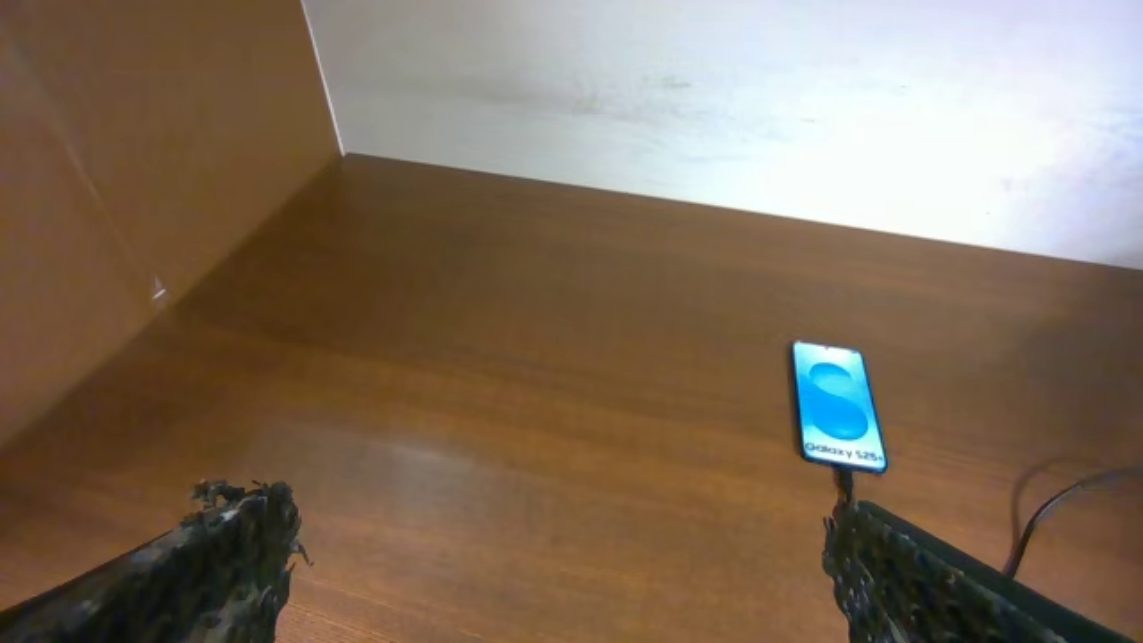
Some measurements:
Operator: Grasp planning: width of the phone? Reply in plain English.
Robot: Approximately 0.076 meters.
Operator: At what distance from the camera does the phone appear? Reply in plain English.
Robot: It's roughly 0.542 meters from the lens.
